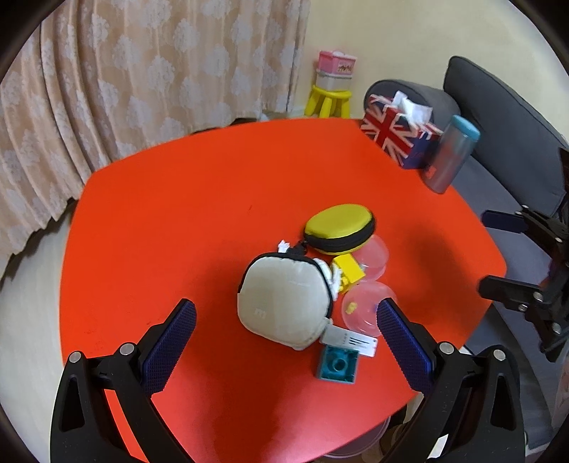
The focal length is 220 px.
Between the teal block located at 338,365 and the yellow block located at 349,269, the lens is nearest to the teal block.
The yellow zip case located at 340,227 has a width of 8 centimeters.
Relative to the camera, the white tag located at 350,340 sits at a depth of 19 centimeters.
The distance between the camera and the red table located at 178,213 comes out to 26 centimeters.
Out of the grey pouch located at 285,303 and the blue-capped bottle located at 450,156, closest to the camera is the grey pouch.
